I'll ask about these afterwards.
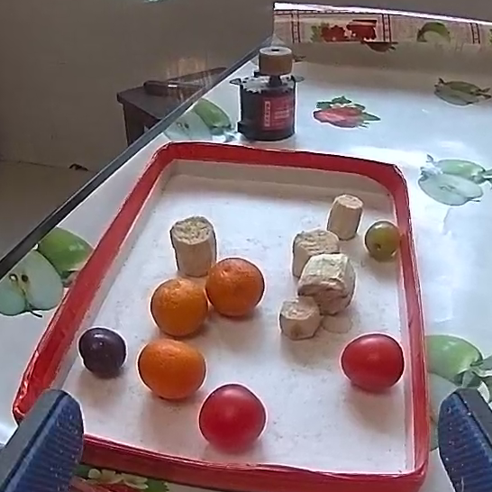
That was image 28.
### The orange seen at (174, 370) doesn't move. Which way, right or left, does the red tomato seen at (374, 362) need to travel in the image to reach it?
left

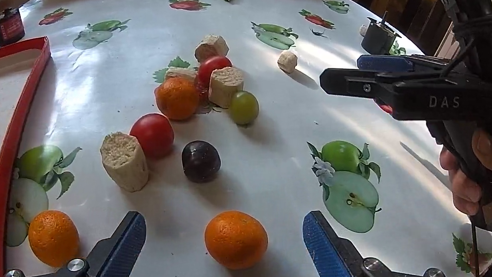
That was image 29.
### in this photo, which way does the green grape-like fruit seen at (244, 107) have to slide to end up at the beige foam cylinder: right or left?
left

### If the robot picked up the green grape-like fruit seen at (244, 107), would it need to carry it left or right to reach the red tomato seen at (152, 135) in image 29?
left

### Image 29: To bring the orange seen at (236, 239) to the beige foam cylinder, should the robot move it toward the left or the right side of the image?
left

